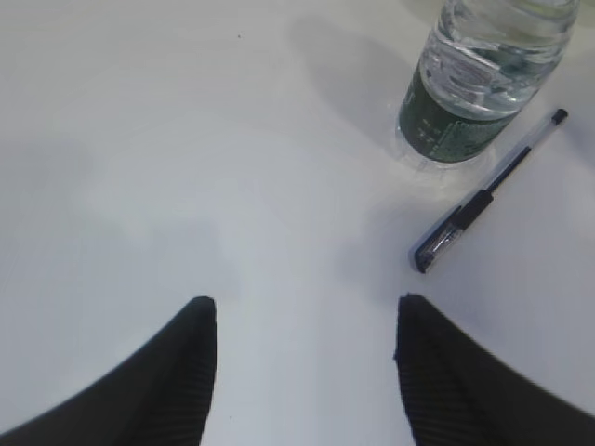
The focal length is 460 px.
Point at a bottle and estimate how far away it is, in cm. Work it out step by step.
Pixel: (490, 53)
Edge pixels: (426, 45), (535, 93)
Size in the image = sqrt((535 - 426)^2 + (93 - 45)^2) = 119 px
Actual size: about 5.5 cm
Depth = focal length * actual size / size in the image = 460 * 5.5 / 119 = 21.3 cm
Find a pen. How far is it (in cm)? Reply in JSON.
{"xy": [463, 216], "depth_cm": 29.4}
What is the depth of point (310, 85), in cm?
32.9
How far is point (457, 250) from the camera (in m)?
0.29
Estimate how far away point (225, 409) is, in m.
0.27
